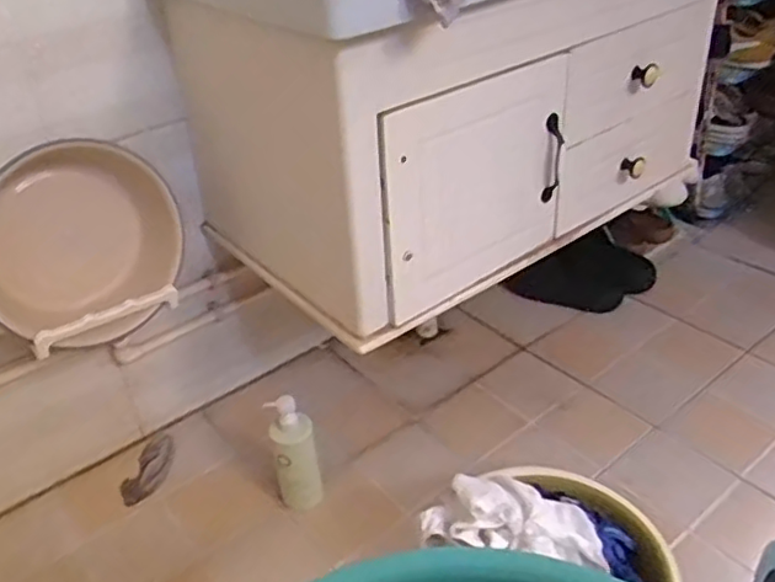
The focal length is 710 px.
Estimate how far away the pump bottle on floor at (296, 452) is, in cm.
115.1
